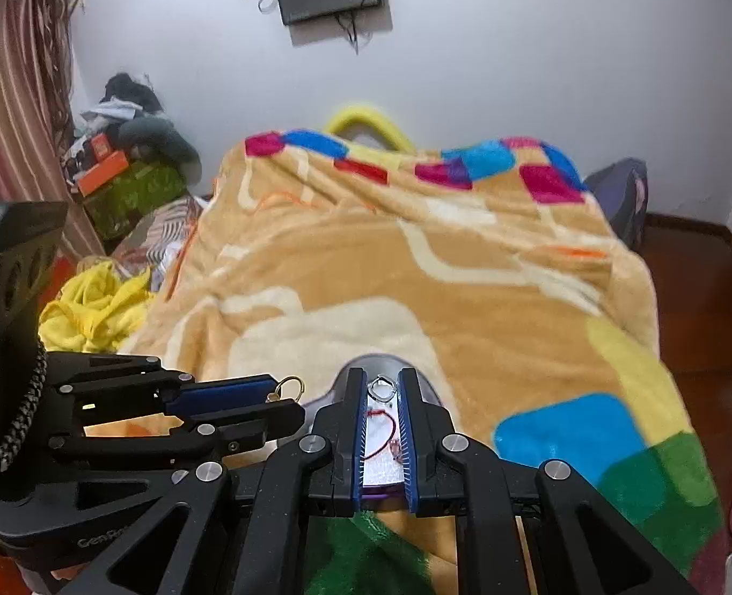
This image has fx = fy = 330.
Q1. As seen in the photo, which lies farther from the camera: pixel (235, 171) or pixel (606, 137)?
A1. Pixel (606, 137)

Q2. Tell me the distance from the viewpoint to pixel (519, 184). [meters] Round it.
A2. 0.53 m

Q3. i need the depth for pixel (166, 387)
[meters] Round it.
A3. 0.13 m

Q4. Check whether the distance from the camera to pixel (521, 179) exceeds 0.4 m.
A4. Yes

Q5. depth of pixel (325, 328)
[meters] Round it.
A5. 0.28 m

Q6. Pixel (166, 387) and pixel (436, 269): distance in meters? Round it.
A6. 0.24 m

